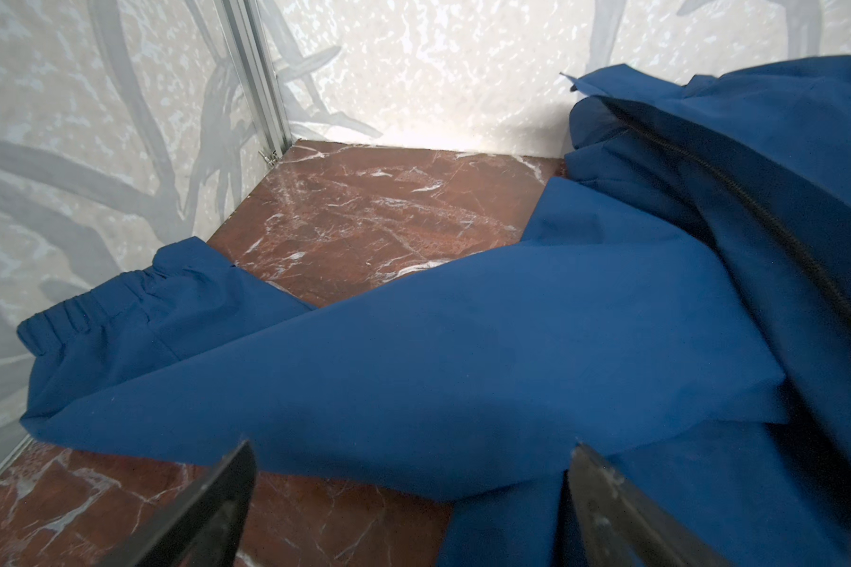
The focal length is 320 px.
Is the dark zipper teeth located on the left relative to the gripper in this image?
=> no
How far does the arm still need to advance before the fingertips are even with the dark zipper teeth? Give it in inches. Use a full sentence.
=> Looking down the gripper's axis, the fingertips are behind the dark zipper teeth by 3.2 inches.
